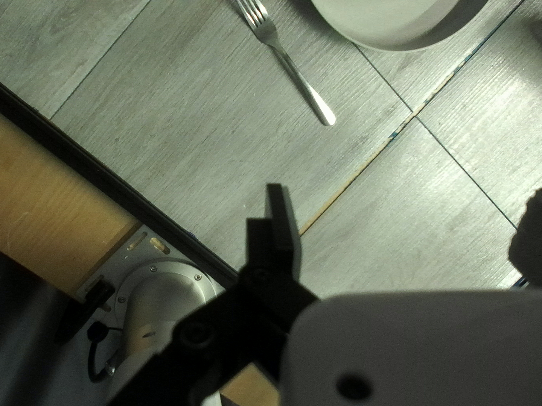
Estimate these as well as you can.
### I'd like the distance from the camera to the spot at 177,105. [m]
0.45 m

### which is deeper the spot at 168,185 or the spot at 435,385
the spot at 168,185

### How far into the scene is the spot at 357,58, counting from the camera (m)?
0.48 m

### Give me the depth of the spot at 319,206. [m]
0.52 m

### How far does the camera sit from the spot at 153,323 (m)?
0.38 m

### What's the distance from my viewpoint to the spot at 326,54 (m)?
0.47 m

